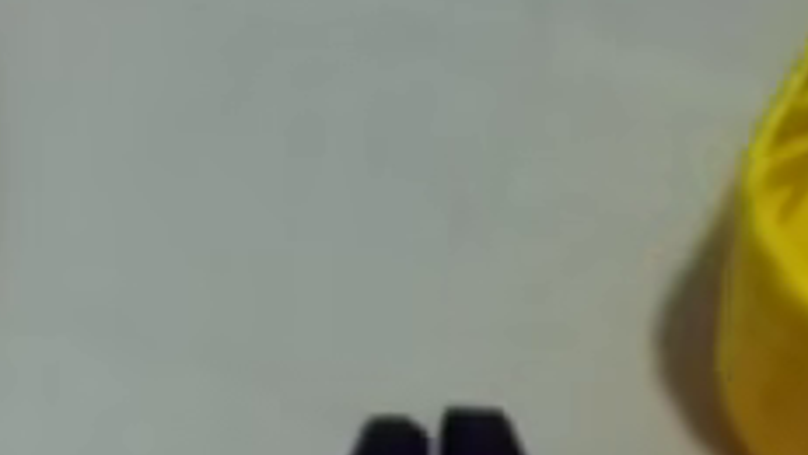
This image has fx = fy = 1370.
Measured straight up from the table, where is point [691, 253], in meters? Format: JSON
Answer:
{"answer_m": 0.000}
